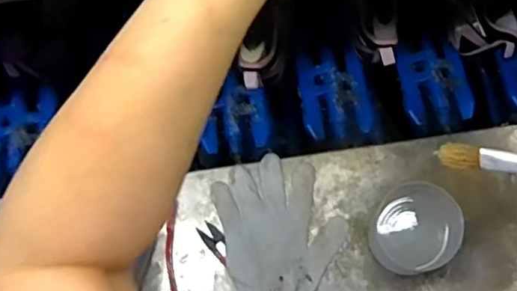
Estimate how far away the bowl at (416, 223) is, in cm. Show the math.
Edges: (369, 229), (464, 229)
Actual size: about 11.2 cm
Apparent size = 464 - 369 = 95 px
Focal length: about 540 px
Distance = focal length * actual size / apparent size = 540 * 11.2 / 95 = 63.7 cm
